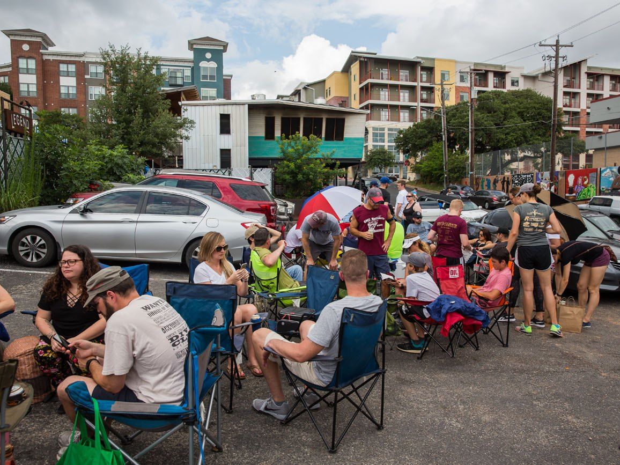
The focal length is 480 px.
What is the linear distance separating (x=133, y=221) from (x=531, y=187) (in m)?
6.42

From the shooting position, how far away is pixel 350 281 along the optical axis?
352cm

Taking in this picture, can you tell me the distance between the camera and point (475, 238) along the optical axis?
10692 millimetres

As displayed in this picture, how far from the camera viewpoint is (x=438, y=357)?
5.21 meters

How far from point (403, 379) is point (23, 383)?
10.4ft

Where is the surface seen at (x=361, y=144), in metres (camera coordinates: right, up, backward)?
(3.38, 5.83, -31.51)

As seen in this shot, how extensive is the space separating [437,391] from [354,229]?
2.78m

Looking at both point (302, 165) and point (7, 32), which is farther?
point (7, 32)

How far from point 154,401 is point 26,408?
2.16 ft

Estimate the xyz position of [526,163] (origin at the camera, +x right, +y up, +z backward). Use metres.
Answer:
(16.97, 5.37, -37.08)

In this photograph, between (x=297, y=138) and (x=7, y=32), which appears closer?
(x=297, y=138)

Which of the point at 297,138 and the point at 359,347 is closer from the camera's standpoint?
the point at 359,347

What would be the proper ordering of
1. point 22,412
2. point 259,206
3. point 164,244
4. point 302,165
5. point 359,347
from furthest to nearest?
point 302,165 > point 259,206 > point 164,244 > point 359,347 > point 22,412

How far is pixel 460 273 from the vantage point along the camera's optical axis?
5.77 meters

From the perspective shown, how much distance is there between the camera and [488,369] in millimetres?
4909

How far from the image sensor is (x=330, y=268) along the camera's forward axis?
21.9ft

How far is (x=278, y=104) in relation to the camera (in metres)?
29.3

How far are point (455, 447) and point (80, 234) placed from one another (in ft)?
23.8

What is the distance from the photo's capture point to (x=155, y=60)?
2225cm

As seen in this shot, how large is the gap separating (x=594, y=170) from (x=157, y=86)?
26.7 meters

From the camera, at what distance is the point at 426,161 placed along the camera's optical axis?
173 ft

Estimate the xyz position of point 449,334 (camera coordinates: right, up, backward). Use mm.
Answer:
(1647, -1206, -5610)

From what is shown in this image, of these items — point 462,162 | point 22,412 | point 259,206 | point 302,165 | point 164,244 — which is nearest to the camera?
point 22,412
